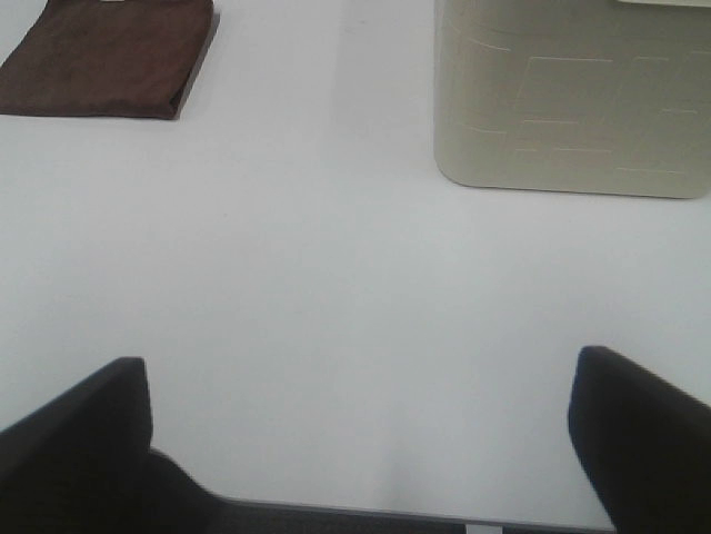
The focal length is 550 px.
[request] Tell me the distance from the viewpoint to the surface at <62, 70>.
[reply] Around 49.9 centimeters.
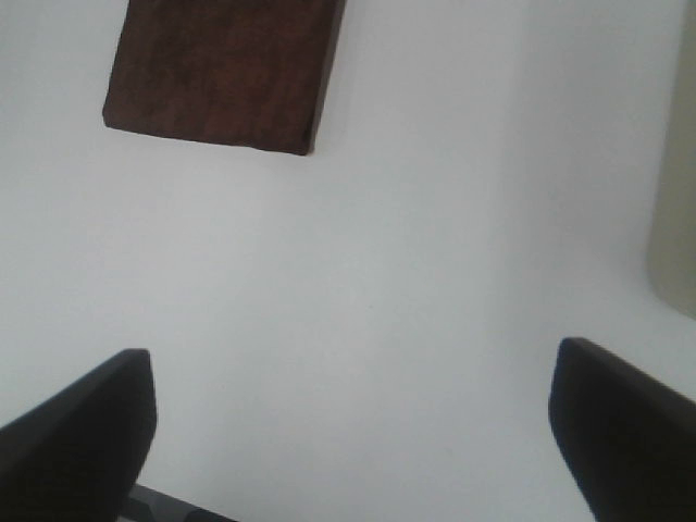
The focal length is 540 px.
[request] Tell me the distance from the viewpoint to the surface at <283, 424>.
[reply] Around 37.4 centimeters.
